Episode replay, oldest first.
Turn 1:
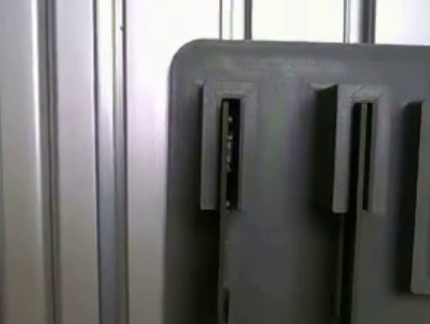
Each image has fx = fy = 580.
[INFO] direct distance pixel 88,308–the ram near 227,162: 2.8 in
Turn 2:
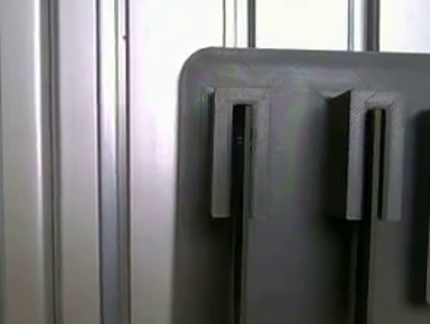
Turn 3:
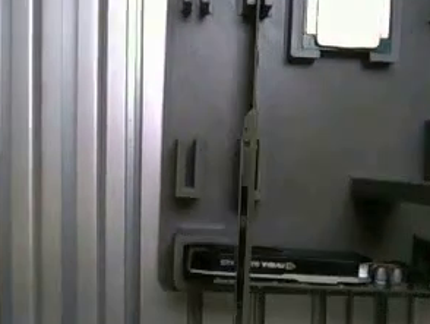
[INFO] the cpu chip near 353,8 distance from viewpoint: 13.6 in
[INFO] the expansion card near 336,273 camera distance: 11.1 in
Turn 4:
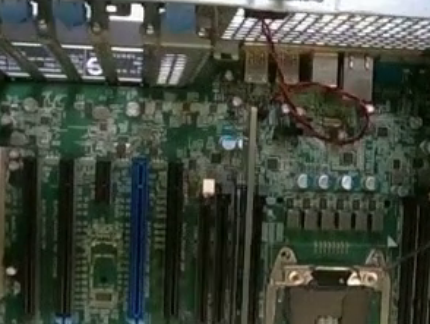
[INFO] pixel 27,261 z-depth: 12.6 in
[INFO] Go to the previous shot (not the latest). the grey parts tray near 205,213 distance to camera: 13.7 in
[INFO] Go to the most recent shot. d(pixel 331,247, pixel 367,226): 1.0 in
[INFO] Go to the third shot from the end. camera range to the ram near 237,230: 6.3 in
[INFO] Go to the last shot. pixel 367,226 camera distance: 13.8 in
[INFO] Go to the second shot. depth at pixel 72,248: 7.0 in
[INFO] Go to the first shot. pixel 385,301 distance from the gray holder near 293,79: 3.0 in
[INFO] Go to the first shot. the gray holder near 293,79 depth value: 7.1 in
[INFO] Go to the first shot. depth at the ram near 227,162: 6.2 in
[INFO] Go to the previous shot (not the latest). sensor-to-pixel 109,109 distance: 13.9 in
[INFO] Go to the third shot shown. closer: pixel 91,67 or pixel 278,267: pixel 278,267
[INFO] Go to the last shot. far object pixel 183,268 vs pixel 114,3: pixel 183,268
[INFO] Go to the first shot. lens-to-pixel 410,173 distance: 7.1 in
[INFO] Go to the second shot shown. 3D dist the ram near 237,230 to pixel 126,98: 2.2 in
